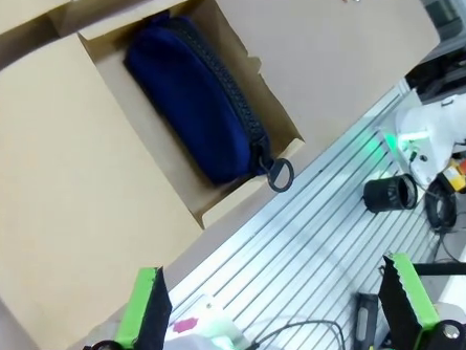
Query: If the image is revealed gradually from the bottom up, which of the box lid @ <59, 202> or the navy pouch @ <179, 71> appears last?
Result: the navy pouch
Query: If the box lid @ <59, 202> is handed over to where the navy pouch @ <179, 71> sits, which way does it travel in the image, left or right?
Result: right
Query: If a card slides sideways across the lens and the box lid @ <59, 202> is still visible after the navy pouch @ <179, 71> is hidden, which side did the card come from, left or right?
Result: right
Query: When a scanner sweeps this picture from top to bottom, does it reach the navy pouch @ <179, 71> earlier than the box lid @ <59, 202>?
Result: yes
